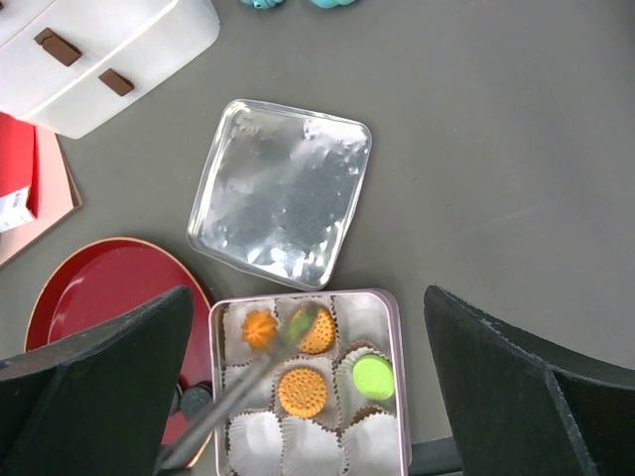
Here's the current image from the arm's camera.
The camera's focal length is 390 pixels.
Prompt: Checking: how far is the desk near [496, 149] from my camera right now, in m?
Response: 0.370 meters

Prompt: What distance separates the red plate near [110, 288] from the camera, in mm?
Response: 500 millimeters

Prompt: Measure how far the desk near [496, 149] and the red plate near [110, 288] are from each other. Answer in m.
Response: 0.482 meters

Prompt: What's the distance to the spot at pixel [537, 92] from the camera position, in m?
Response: 0.363 meters

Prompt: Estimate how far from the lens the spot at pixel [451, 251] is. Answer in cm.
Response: 37.6 centimeters

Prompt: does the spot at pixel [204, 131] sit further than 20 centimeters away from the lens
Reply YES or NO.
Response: YES

